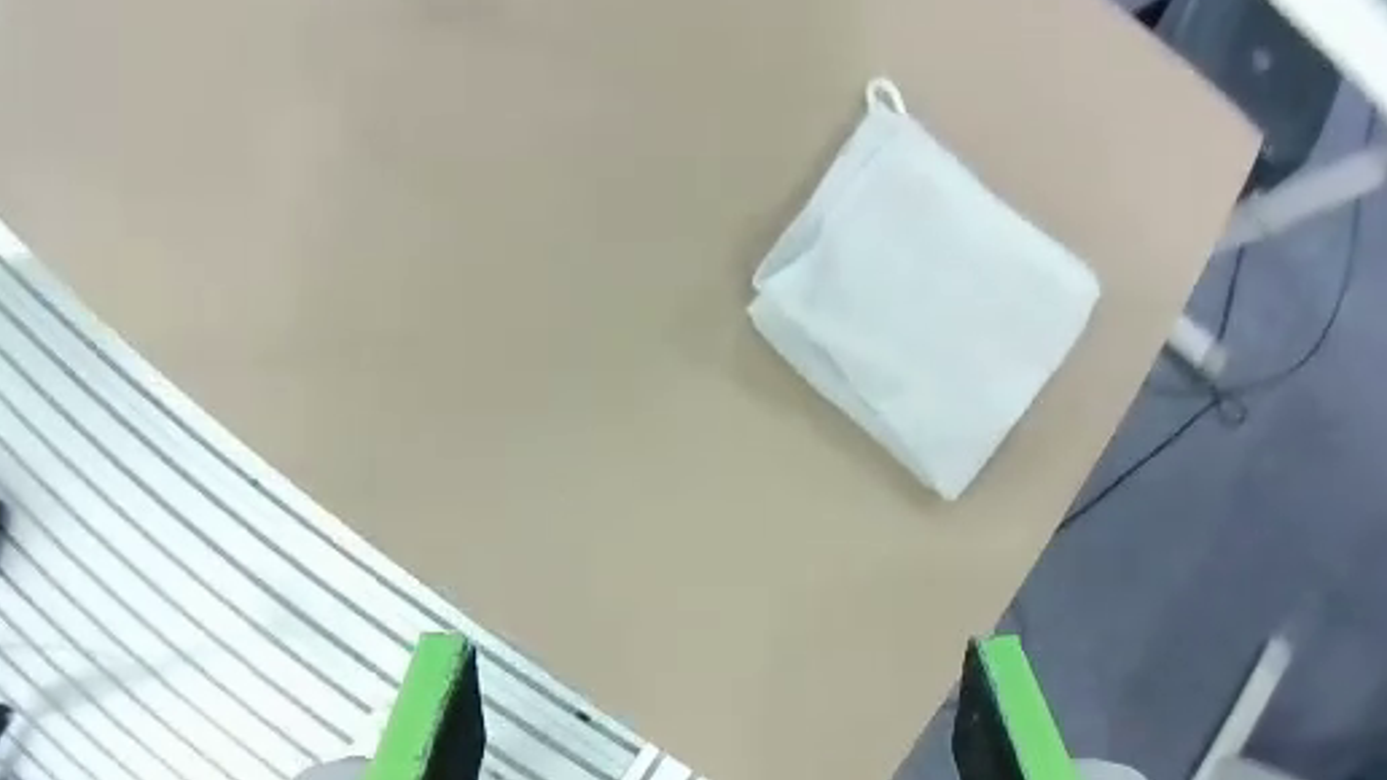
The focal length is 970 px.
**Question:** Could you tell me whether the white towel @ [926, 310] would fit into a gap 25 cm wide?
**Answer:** yes

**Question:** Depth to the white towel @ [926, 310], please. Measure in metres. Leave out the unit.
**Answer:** 0.593

